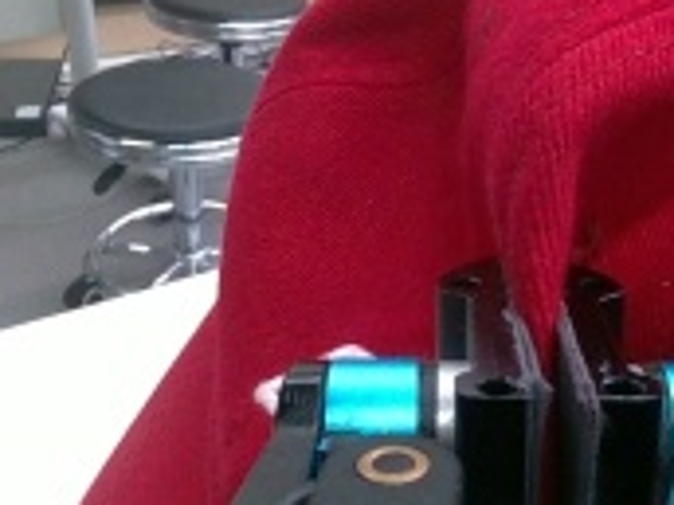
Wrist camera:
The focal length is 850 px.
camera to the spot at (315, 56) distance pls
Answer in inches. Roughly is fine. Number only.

6

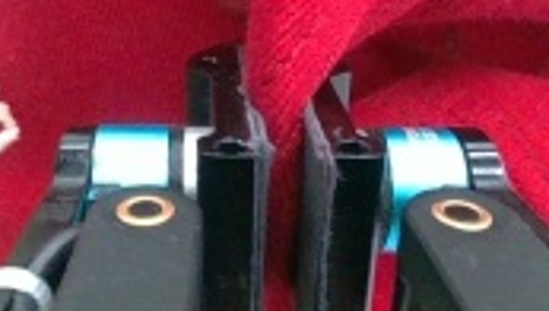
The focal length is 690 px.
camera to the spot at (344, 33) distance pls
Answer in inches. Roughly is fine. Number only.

4

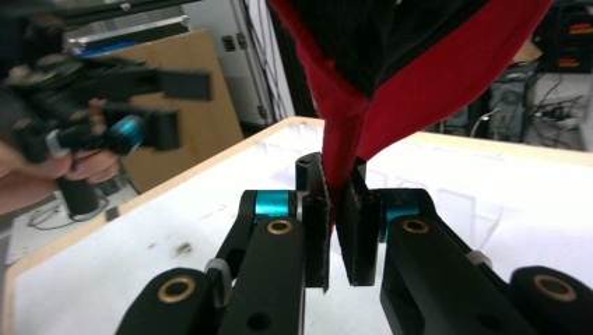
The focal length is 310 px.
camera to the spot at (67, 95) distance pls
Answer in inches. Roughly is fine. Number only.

7

